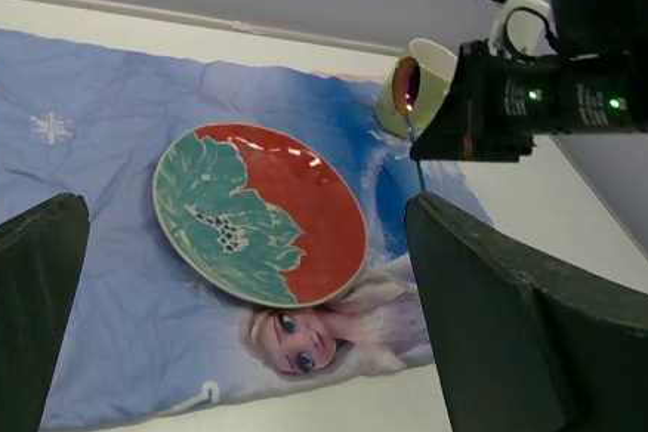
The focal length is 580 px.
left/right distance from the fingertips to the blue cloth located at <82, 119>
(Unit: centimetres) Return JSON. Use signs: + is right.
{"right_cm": -17.4}

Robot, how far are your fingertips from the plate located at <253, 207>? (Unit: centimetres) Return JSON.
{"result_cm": 41.6}

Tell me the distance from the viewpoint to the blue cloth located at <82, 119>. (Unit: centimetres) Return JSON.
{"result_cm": 56.1}

